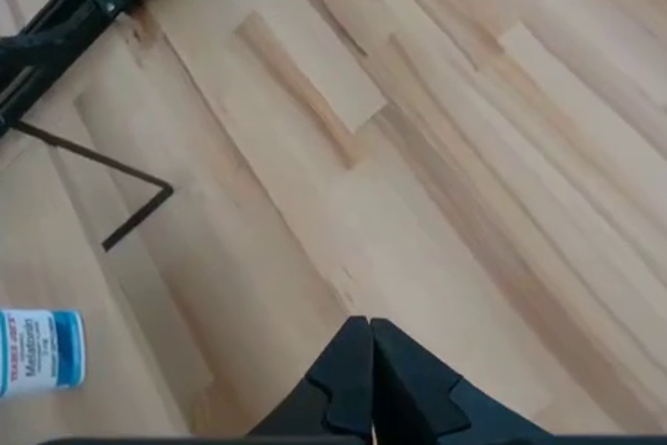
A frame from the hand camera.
Input: The printed label near (41, 333) width?
1) 8.7 cm
2) 15.7 cm
3) 4.8 cm
4) 28.3 cm
Output: 3
Input: What distance is the printed label near (41, 333) from the camera at?
1) 46.9 cm
2) 28.1 cm
Output: 2
